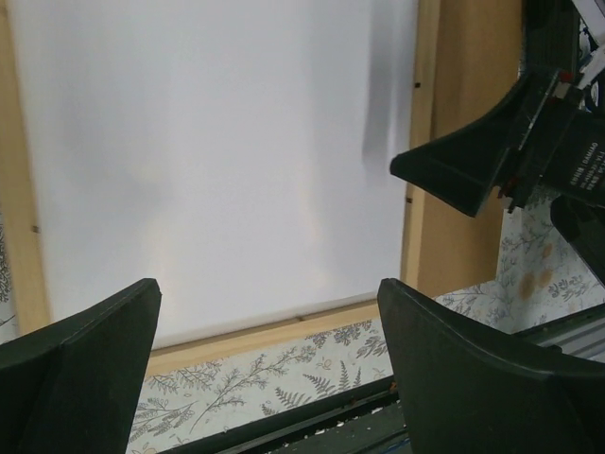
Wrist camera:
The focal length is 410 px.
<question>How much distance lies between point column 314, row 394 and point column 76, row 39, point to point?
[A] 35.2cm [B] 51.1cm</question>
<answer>[A] 35.2cm</answer>
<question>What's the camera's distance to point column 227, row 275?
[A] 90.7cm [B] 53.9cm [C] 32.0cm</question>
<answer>[C] 32.0cm</answer>
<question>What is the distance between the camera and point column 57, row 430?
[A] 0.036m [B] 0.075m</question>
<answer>[B] 0.075m</answer>
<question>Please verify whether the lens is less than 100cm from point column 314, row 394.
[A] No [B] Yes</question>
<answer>[B] Yes</answer>
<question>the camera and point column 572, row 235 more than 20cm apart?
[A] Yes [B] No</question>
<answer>[A] Yes</answer>
